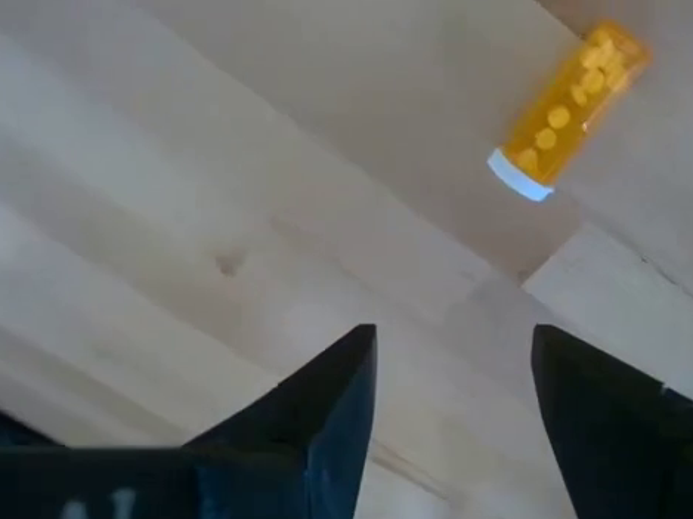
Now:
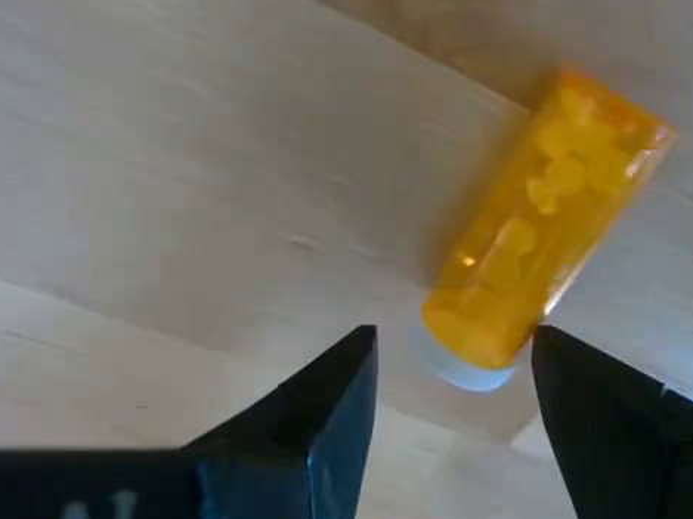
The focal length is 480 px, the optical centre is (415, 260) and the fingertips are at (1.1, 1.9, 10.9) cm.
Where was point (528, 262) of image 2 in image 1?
[563, 133]
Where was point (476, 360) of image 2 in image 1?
[526, 175]
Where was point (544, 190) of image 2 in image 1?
[580, 89]
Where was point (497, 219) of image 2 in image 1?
[549, 107]
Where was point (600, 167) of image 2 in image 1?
[612, 76]
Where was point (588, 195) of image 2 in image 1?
[604, 92]
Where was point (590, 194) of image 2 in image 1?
[605, 91]
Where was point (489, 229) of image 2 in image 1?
[544, 112]
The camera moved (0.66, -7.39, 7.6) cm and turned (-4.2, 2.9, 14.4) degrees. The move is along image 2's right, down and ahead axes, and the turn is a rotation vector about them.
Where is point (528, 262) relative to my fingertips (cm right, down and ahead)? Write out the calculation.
Same point in image 1: (563, 133)
Lens distortion: small
With the camera's turn undone = (563, 133) rotated by (4.2, -2.9, -14.4) degrees = (499, 66)
Disparity in y = 66 - 262 = -196 px
Pixels from centre = 66 - 260 = -194 px
Depth = (focal length * move down - pixels from centre * move ahead) / disparity = (480 * (-7.39) - (-194) * 7.6) / (-196) = (-3547.2 - (-1474.4)) / (-196) = -2072.8 / (-196) = 10.6 cm
Right of the camera = (x - centre x) * depth / focal length = (528 - 415) * 10.6 / 480 = 2.5 cm
Down from the camera = (y - centre y) * depth / focal length = (262 - 260) * 10.6 / 480 = 0.0 cm
From the fingertips = (right, down, depth) - fingertips = (2.5, 0.0, 10.6) - (1.1, 1.9, 10.9) = (1.4, -1.9, -0.3) cm
Would closing now pinch that exact spot? no
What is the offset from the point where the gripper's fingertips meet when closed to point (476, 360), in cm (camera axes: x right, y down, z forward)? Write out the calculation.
Same point in image 1: (526, 175)
Lens distortion: small
With the camera's turn undone = (526, 175) rotated by (4.2, -2.9, -14.4) degrees = (474, 117)
Disparity in y = 117 - 360 = -243 px
Pixels from centre = 117 - 260 = -143 px
Depth = (focal length * move down - pixels from centre * move ahead) / disparity = (480 * (-7.39) - (-143) * 7.6) / (-243) = (-3547.2 - (-1086.8)) / (-243) = -2460.4 / (-243) = 10.1 cm
Right of the camera = (x - centre x) * depth / focal length = (476 - 415) * 10.1 / 480 = 1.3 cm
Down from the camera = (y - centre y) * depth / focal length = (360 - 260) * 10.1 / 480 = 2.1 cm
From the fingertips = (right, down, depth) - fingertips = (1.3, 2.1, 10.1) - (1.1, 1.9, 10.9) = (0.2, 0.2, -0.8) cm
Would closing now pinch that exact spot? yes
